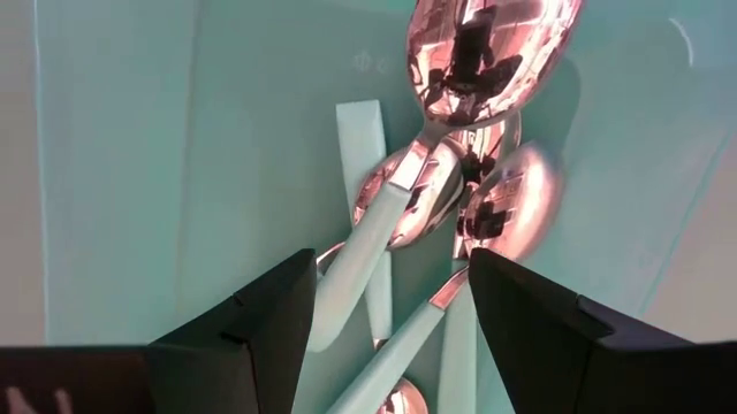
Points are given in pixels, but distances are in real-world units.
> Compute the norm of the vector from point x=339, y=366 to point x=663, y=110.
191 mm.
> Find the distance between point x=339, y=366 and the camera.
195 mm.
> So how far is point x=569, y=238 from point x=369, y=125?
106 mm.
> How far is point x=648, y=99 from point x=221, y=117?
185 mm.
